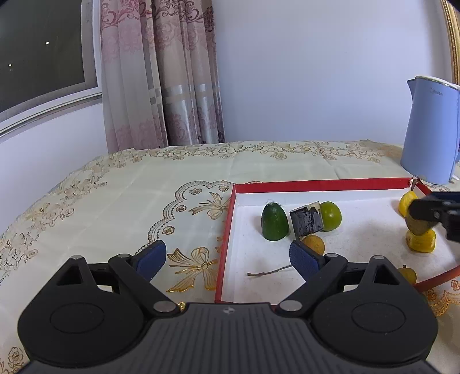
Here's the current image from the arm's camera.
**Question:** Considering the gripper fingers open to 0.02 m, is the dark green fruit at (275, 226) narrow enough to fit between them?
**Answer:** no

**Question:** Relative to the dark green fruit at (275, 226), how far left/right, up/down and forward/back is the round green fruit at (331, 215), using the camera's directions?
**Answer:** right: 0.068 m, up: 0.012 m, back: 0.004 m

